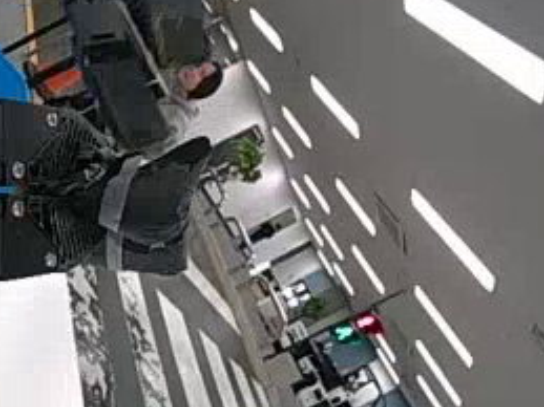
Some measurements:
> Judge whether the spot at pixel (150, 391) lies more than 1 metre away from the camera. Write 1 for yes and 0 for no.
1
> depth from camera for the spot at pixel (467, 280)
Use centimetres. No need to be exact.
486 centimetres.
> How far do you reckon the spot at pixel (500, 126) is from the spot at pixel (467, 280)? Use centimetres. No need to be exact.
226 centimetres.
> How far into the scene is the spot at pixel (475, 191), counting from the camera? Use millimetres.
3806 millimetres.
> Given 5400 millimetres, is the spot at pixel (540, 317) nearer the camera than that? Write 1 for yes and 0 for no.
1
